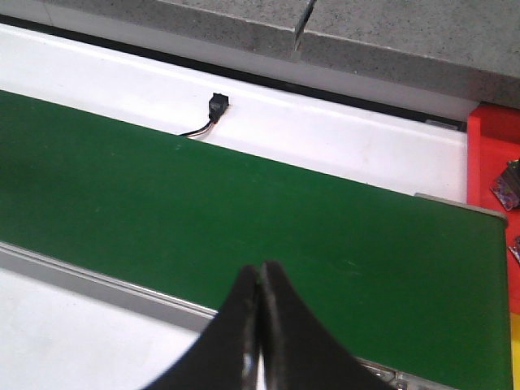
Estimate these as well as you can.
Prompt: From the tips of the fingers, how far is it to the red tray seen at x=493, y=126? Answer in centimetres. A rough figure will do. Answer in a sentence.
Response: The red tray sits 45 centimetres from the gripper's fingertips.

